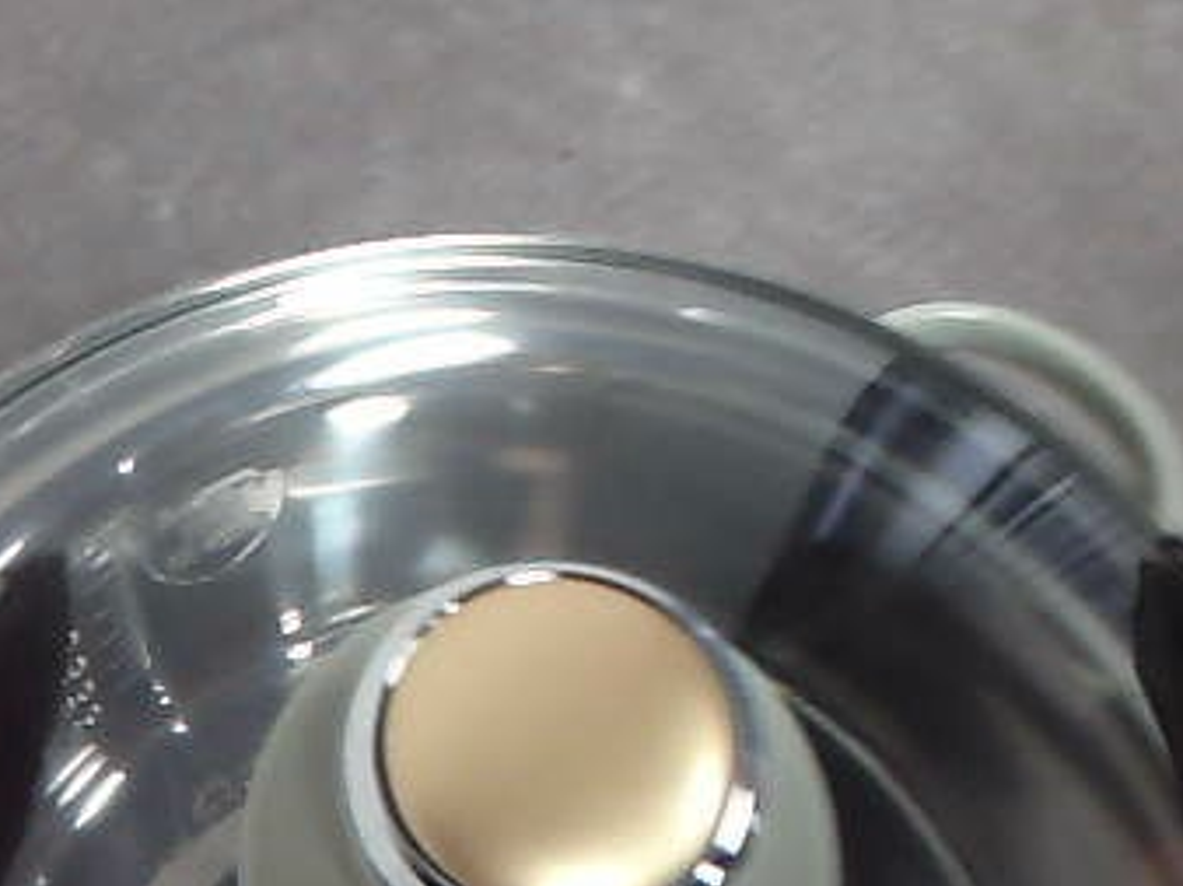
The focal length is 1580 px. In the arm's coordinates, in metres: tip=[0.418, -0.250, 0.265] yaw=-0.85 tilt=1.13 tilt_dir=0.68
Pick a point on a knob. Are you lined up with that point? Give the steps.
Knob: at (554, 747)
Spot straight below the gripper: (579, 859)
Gap right in the picture ≈ -0.003 m
Gap up in the picture ≈ 0.012 m
Picture right, in the arm's axes = (cos(yaw), sin(yaw)) = (cos(-0.85), sin(-0.85)) = (0.660, -0.751)
Picture up, in the arm's axes = (-sin(yaw), cos(yaw)) = (0.751, 0.660)
Move = gap right × picture right + gap up × picture up = -0.003 × (0.660, -0.751) + 0.012 × (0.751, 0.660) = (0.007, 0.010) m
Target = tip + move = (0.418, -0.250) + (0.007, 0.010) = (0.425, -0.240) m
Distance to move = √(0.007² + 0.010²) = 0.012 m
Lined up (within 0.02 m)? 0.012 < 0.02, so yes
